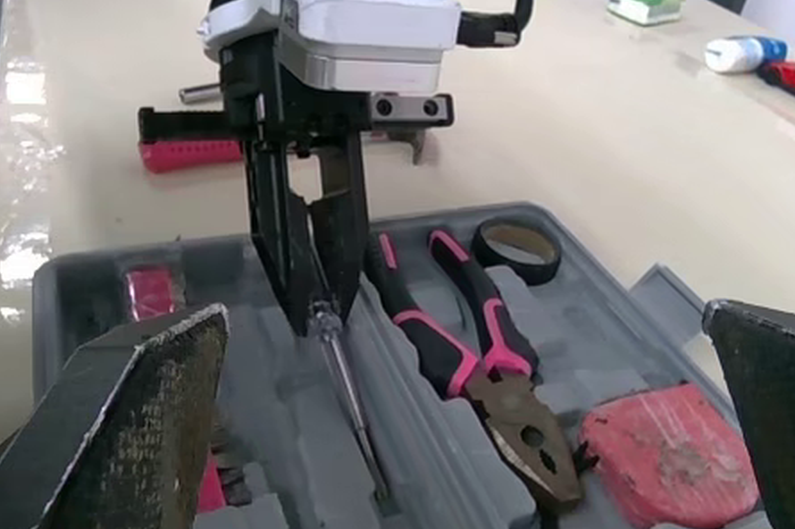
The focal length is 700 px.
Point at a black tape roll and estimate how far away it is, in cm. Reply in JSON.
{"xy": [536, 258], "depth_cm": 33.8}
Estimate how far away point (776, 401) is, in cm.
8.3
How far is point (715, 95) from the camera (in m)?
0.58
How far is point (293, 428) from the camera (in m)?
0.24
